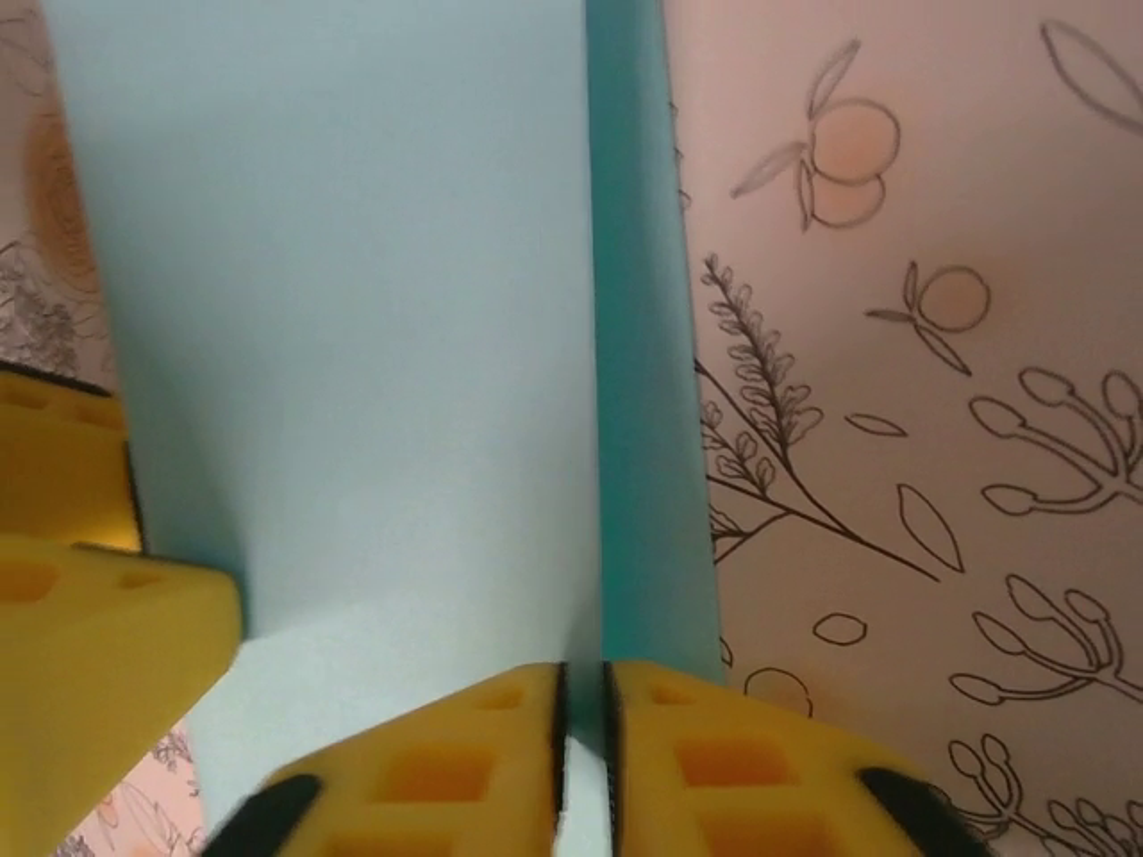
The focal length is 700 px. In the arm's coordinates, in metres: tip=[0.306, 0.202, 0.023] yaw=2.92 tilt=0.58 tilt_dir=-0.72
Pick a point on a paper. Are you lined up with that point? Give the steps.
Paper: pixel (915, 174)
Where the gripper would land: (594, 684)
Error right in the picture ≈ 0.035 m
Error up in the picture ≈ 0.064 m
Picture right, in the arm's axes = (cos(yaw), sin(yaw)) = (cos(2.92), sin(2.92)) = (-0.976, 0.220)
Picture up, in the arm's axes = (-sin(yaw), cos(yaw)) = (-0.220, -0.976)
Move = error right · picture right + error up · picture up = 0.035 · (-0.976, 0.220) + 0.064 · (-0.220, -0.976) = (-0.048, -0.055) m
Goal = tip + move = (0.306, 0.202) + (-0.048, -0.055) = (0.258, 0.147) m
Length of the move = √((-0.048)² + (-0.055)²) = 0.073 m
Lined up (within 0.02 m)? 0.073 ≥ 0.02, so no
